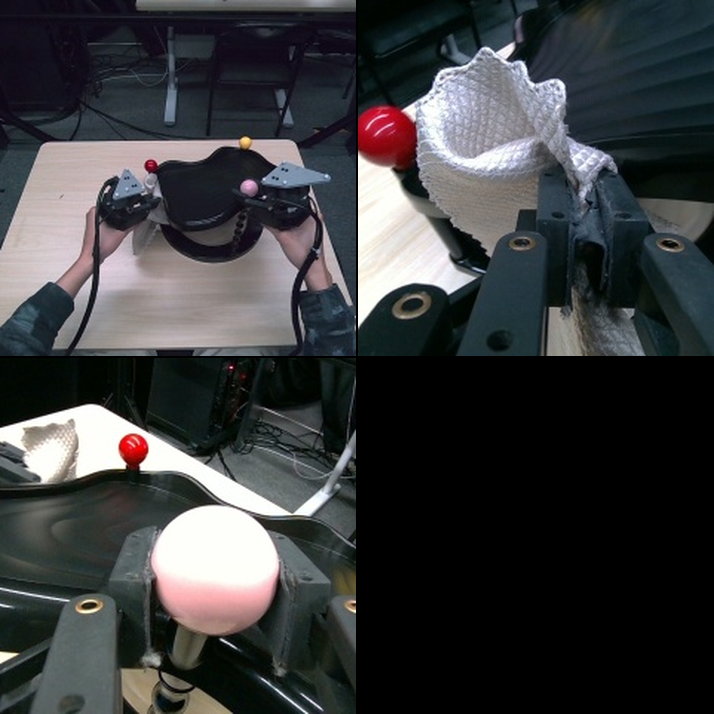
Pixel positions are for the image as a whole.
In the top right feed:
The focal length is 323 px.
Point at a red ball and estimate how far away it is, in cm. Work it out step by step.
Position in the image: (384, 135)
Edges: (384, 104), (384, 165)
Apparent span = 165 - 104 = 61 px
Real span ~ 3.1 cm
Depth = focal length * real span / apparent span = 323 * 3.1 / 61 = 16.4 cm
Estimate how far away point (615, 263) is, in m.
0.078
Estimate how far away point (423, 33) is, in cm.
110.2
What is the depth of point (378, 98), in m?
1.590
